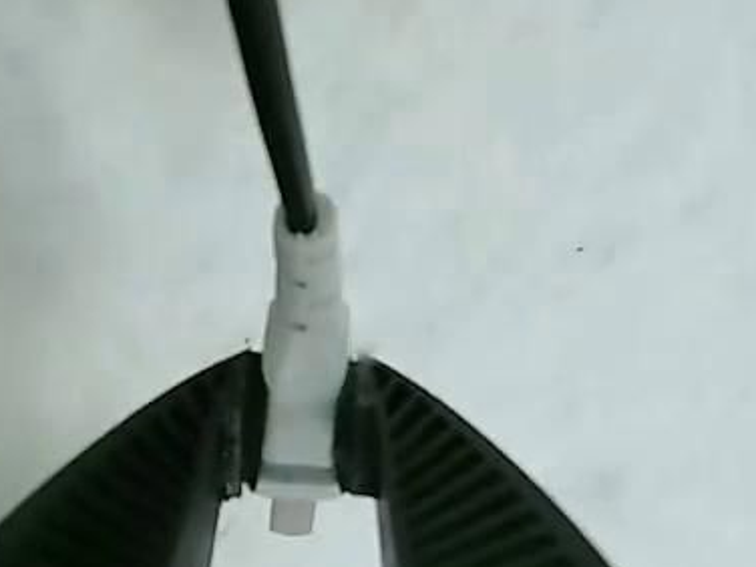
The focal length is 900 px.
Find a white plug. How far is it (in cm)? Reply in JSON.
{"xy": [306, 342], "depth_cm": 12.2}
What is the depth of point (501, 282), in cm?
19.1
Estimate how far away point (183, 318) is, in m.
0.196
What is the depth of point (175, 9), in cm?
16.5
